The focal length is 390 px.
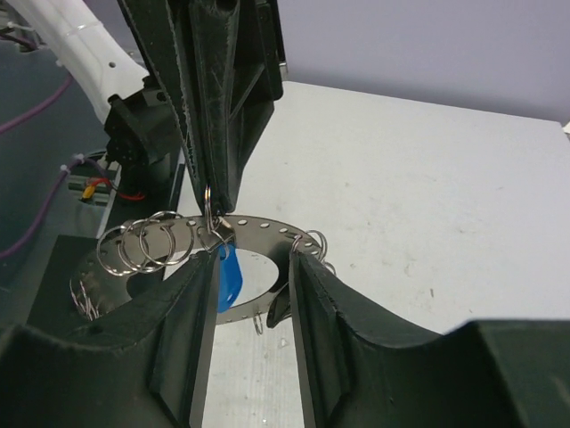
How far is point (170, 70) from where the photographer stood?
5.85 inches

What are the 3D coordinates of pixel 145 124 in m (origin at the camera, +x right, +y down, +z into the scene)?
(-0.149, -0.096, 0.404)

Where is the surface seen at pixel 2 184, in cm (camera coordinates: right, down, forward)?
(-36.7, -3.9, 47.6)

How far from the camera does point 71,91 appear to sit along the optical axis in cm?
58.7

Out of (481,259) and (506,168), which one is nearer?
(481,259)

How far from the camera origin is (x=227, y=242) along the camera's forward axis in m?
0.162

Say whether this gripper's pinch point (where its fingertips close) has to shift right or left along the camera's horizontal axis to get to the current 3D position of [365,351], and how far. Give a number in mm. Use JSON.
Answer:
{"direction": "right", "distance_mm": 24}

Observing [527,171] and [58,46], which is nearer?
[58,46]

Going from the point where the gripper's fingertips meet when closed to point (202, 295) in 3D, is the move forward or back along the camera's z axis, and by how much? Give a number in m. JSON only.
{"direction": "back", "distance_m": 0.030}

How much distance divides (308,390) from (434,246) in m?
0.499

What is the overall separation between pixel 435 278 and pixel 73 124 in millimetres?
561

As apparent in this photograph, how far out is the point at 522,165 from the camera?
0.707 m

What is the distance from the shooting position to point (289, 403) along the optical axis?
0.409 meters

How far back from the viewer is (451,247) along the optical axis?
0.571 meters

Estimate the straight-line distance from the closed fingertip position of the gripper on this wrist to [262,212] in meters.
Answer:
0.388

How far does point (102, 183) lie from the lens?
1.627 ft

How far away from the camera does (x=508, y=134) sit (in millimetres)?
749

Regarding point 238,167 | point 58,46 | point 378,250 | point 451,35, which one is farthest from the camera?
point 451,35

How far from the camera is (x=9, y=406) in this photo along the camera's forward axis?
32mm

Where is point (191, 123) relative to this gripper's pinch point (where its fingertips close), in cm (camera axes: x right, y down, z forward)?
(-2.4, -5.3, 0.0)

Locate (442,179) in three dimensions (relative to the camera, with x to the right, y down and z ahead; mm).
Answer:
(255, -56, 644)

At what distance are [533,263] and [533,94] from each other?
36.8 cm

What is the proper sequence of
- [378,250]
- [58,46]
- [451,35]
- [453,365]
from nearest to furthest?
[453,365]
[58,46]
[378,250]
[451,35]

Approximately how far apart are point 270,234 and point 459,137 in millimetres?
652

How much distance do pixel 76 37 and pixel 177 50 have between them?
314mm

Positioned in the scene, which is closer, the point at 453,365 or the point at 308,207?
the point at 453,365

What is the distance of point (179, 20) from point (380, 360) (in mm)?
147
